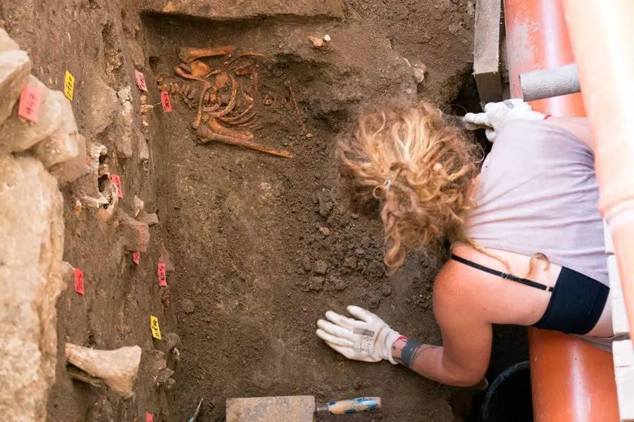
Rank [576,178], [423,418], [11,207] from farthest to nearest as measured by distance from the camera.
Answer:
[423,418] → [576,178] → [11,207]

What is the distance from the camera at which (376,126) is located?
2.07 meters

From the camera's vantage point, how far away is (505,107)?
2.80 metres

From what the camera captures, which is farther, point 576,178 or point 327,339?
point 327,339

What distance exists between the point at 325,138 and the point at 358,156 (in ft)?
5.01

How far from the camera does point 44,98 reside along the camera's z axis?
1725 mm

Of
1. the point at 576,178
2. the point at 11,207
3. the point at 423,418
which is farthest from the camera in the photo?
the point at 423,418

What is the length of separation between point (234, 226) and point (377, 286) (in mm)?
821

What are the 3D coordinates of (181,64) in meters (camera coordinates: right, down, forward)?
(-0.75, -0.81, 3.46)

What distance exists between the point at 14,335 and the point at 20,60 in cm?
70

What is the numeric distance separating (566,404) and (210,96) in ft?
7.70

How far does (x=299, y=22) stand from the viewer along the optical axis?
134 inches

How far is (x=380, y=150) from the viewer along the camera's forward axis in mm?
1979

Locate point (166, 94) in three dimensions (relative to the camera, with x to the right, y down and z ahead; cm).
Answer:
(-81, -62, 336)

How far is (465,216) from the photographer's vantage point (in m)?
2.08

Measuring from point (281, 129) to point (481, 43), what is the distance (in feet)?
3.98

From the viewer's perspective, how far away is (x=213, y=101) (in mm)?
3486

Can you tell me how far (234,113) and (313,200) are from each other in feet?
2.17

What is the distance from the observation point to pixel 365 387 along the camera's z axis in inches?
122

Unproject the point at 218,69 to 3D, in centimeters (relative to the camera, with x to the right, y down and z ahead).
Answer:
(-55, -79, 350)

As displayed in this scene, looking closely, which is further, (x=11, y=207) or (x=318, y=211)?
(x=318, y=211)

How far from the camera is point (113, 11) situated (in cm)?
281

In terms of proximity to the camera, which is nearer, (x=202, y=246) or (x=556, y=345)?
(x=556, y=345)
